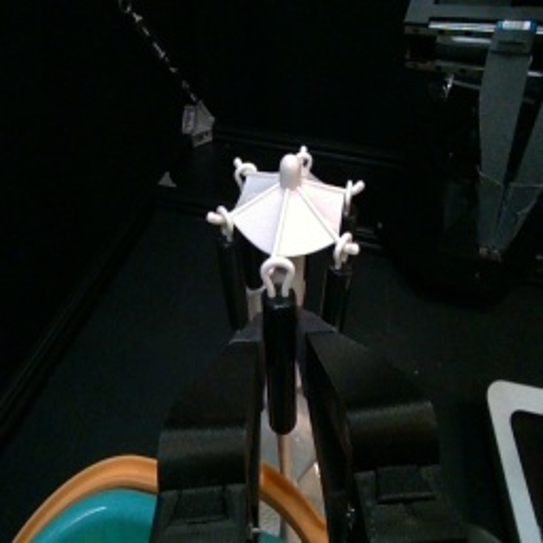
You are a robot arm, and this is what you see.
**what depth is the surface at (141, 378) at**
Estimated at 13.7 inches.

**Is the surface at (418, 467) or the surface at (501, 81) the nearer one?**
That's the surface at (418, 467).

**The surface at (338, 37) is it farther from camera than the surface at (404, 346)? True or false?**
True

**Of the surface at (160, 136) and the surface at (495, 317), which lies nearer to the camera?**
Pretty sure it's the surface at (495, 317).

